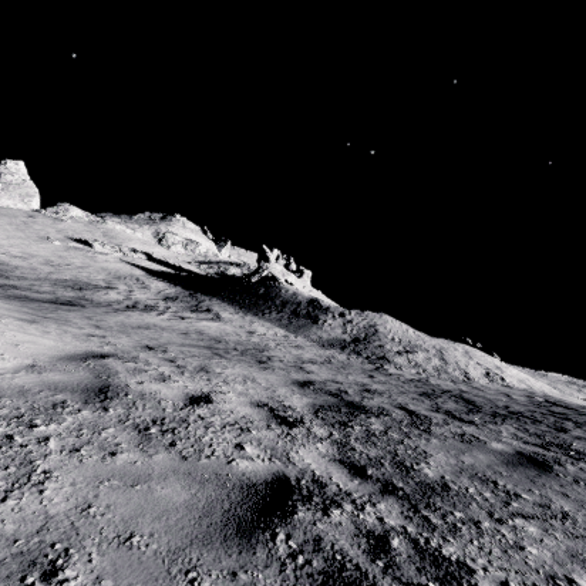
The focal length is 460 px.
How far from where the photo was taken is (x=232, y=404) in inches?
214

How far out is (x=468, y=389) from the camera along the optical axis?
16.5m

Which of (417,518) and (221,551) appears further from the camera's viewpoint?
(417,518)

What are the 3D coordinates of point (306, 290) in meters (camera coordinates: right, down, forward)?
(1.82, 0.07, 72.44)

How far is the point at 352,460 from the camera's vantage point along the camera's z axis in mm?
4480

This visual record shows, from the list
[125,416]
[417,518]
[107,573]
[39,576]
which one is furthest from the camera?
[125,416]

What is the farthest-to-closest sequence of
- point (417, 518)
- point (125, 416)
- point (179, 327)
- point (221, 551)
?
point (179, 327), point (125, 416), point (417, 518), point (221, 551)

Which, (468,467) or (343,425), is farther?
(343,425)

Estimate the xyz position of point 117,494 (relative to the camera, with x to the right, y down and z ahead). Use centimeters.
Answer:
(-110, 127, 265)

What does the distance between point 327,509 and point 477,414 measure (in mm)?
7182

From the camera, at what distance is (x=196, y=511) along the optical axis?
8.72ft

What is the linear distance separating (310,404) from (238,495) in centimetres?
391

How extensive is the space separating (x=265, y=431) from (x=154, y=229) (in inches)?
2062

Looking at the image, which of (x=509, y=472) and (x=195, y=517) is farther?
(x=509, y=472)

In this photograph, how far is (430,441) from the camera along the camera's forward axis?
579 cm

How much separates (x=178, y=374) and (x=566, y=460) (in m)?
5.39

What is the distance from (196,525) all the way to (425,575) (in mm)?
1360

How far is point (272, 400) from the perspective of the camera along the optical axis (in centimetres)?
636

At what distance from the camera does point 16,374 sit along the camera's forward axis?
4579 millimetres

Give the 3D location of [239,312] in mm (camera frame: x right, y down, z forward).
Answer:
(-3301, 1286, 27187)

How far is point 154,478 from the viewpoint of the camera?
2954mm

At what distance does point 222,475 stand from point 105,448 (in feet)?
3.01

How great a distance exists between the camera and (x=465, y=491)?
4150 millimetres
